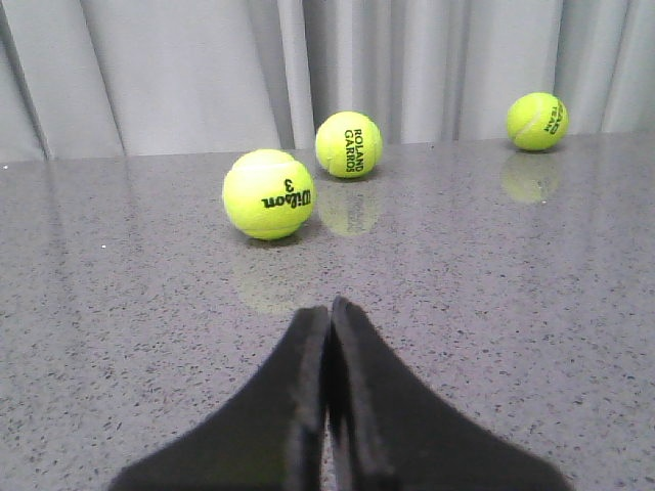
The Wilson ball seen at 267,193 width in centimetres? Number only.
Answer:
6.7
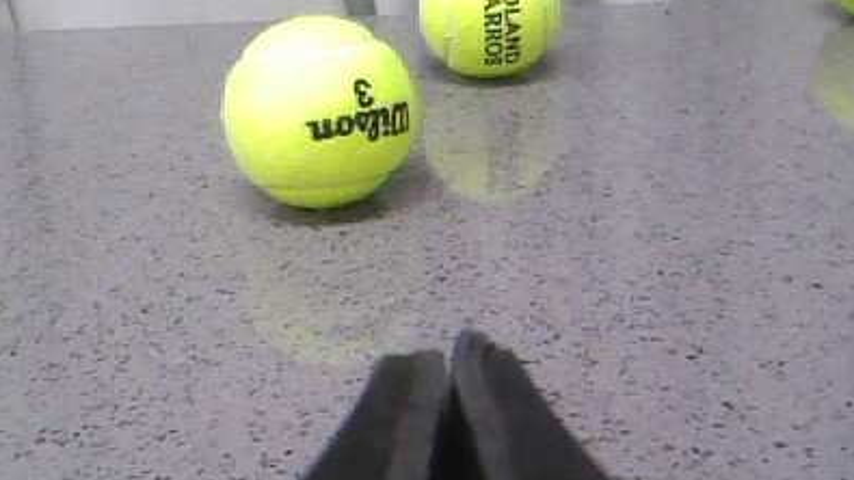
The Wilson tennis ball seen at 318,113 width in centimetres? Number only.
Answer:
6.8
